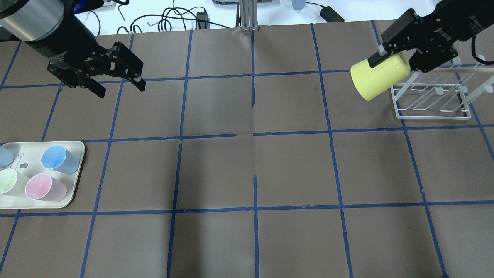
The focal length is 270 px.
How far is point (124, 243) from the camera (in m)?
0.77
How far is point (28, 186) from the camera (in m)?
0.77
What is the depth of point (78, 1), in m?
0.42
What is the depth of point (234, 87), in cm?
96.1
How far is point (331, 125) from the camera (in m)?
0.88
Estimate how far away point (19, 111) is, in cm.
98.1
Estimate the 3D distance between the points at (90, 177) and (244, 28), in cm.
76.0
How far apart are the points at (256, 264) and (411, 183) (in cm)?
50.9
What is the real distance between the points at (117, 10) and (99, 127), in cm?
68.0
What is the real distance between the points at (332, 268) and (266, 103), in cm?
53.7
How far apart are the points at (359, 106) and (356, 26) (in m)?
0.36
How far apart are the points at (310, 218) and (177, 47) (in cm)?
79.3
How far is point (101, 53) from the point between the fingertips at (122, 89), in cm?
10.6
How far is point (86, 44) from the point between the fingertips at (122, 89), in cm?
13.2
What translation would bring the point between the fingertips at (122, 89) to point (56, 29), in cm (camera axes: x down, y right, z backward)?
-5.3, -1.6, 16.0
